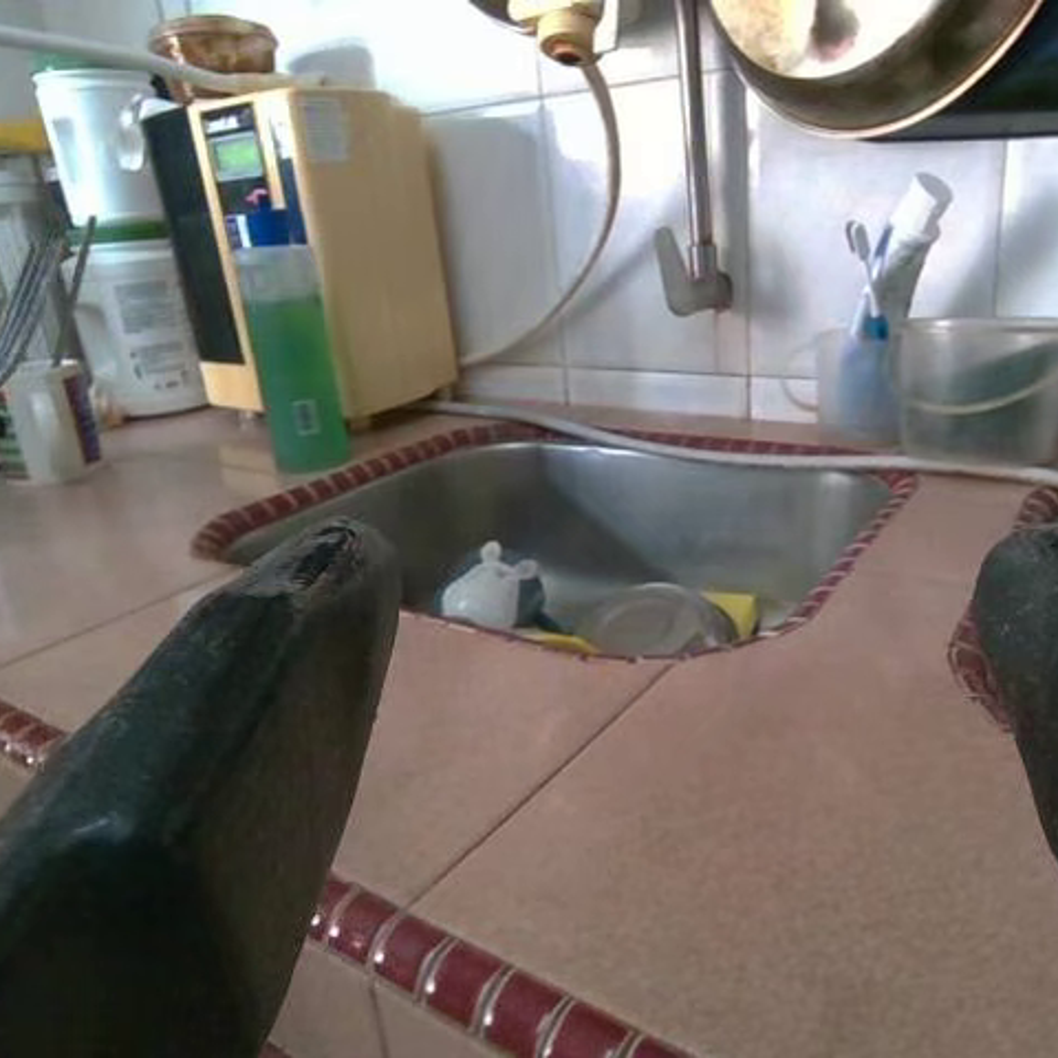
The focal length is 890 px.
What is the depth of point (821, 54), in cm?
55.5
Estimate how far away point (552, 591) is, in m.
0.759
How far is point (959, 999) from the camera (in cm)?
20.8
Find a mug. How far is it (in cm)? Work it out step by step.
Position in the image: (40, 417)
Edges: (29, 361), (56, 482)
Size in pixels = sqrt((56 - 29)^2 + (482 - 361)^2) = 124 px
Physical size ≈ 9.6 cm
Depth = focal length * physical size / size in pixels = 890 * 9.6 / 124 = 68.9 cm
